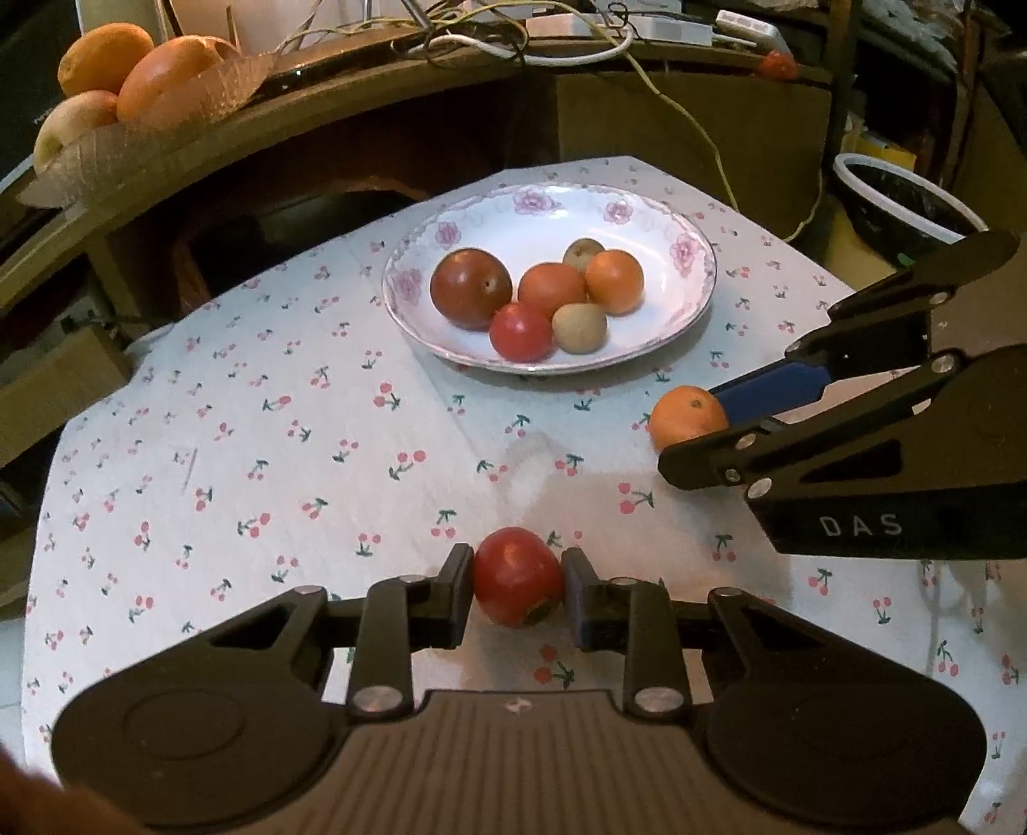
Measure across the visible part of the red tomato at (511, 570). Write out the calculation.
True size: about 3.1 cm
Endpoints: (490, 534), (540, 619)
Size in pixels = sqrt((540 - 490)^2 + (619 - 534)^2) = 99 px
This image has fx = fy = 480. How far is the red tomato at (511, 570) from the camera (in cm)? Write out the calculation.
Depth = focal length * true size / size in pixels = 480 * 3.1 / 99 = 15.0 cm
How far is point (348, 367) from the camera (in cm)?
24.9
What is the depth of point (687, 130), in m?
0.390
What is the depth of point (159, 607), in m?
0.168
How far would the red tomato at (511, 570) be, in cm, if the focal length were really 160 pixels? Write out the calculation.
Depth = focal length * true size / size in pixels = 160 * 3.1 / 99 = 5.0 cm
